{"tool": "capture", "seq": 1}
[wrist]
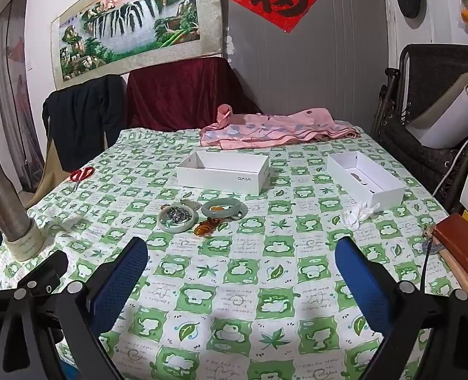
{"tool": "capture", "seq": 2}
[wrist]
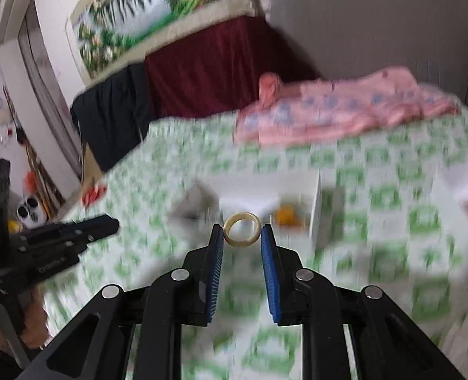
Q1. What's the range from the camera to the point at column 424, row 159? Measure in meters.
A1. It's roughly 0.254 m from the lens.

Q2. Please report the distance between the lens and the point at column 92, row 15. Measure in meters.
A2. Approximately 0.756 m.

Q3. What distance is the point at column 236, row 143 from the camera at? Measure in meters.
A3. Around 0.483 m.

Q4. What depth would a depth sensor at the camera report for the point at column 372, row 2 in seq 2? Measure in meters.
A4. Its depth is about 0.412 m.

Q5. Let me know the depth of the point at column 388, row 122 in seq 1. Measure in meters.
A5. The camera is 0.701 m from the point at column 388, row 122 in seq 1.

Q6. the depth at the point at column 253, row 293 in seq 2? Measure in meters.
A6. Looks like 0.212 m.

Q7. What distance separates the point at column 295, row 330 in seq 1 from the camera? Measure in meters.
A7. Somewhere near 0.203 m.

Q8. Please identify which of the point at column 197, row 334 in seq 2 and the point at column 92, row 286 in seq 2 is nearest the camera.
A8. That's the point at column 197, row 334 in seq 2.

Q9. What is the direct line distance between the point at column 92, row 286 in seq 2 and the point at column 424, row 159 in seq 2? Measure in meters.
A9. approx 0.542 m

